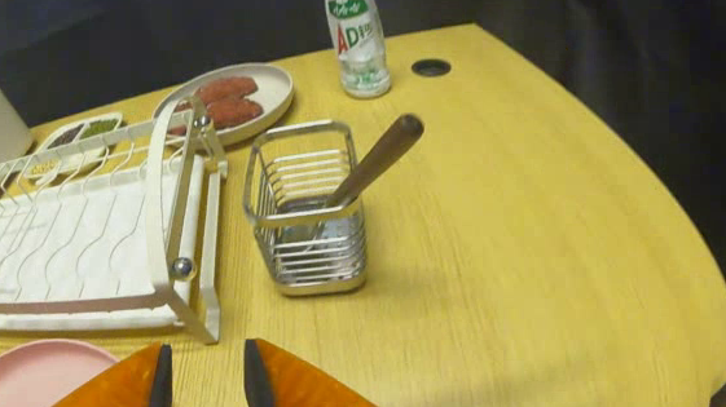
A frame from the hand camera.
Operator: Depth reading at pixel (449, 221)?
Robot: Roughly 347 mm.
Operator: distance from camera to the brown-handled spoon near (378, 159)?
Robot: Roughly 206 mm.
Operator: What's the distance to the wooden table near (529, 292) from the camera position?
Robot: Roughly 282 mm.
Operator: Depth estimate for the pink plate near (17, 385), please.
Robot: Roughly 214 mm.
